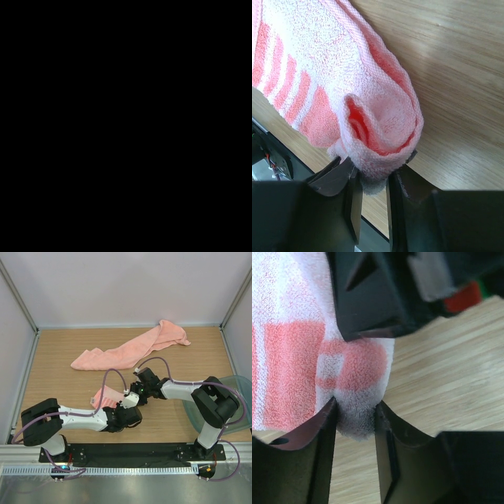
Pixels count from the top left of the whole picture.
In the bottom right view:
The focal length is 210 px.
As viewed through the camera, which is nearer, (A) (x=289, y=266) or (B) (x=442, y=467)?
(B) (x=442, y=467)

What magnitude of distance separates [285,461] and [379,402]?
9.6cm

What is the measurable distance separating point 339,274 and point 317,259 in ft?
0.151

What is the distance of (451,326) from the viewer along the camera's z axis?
0.141 m

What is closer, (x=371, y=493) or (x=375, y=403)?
(x=375, y=403)

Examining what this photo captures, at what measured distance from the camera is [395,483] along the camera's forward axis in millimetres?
79

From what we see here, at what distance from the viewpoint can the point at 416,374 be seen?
0.150 m

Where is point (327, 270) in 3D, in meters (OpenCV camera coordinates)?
(-0.031, -0.066, 0.124)

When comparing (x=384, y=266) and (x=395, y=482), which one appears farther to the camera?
(x=395, y=482)

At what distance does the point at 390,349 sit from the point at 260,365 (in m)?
0.093

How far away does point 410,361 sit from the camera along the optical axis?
148mm

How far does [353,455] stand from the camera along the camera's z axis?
6.56 inches

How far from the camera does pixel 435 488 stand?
48 mm

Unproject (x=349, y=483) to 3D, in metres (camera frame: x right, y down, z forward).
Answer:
(-0.024, 0.090, 0.172)

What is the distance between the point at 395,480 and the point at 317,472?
3.2 cm

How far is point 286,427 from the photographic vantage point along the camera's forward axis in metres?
0.147

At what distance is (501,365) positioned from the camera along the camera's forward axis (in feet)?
0.468
